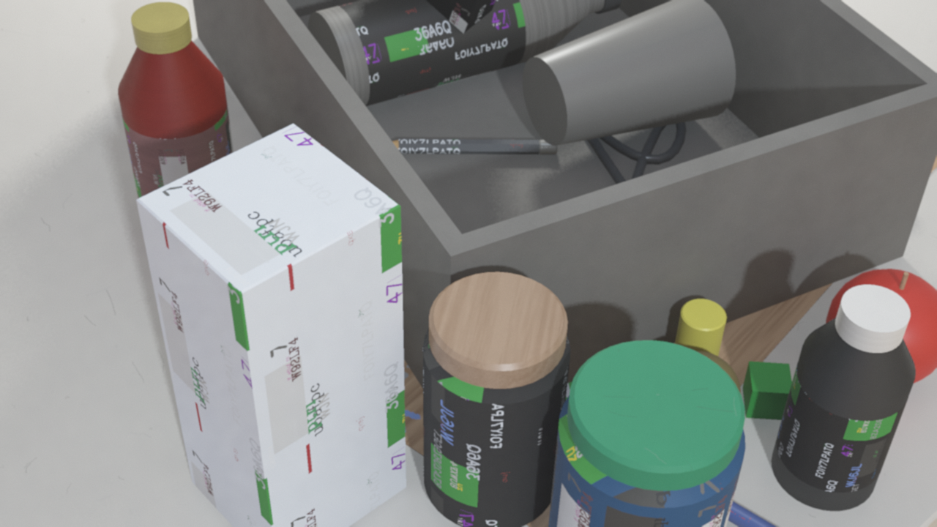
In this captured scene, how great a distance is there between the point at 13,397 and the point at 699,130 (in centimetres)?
45.3

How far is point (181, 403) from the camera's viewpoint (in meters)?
0.601

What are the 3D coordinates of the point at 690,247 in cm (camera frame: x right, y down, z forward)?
(11.4, -0.8, 67.5)

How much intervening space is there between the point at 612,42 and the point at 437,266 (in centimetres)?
24.8

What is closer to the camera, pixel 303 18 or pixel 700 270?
pixel 700 270

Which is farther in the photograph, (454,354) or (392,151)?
(392,151)

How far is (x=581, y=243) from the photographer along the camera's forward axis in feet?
2.073

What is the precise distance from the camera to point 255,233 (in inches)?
20.07

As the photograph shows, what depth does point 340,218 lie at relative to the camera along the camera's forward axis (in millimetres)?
517

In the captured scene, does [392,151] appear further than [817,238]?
No

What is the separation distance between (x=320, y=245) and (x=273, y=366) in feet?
0.180

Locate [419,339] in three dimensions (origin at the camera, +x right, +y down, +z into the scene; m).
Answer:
(-0.025, 0.039, 0.674)

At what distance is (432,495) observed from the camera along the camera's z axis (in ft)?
2.062

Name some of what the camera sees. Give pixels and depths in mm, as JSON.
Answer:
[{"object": "cube", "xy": [766, 389], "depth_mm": 673}, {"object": "bottle", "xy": [845, 402], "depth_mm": 592}]

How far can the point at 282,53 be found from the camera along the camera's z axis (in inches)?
29.36

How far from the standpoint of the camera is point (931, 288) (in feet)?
2.237

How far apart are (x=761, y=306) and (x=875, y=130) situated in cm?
11.8

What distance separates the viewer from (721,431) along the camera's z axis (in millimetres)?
529
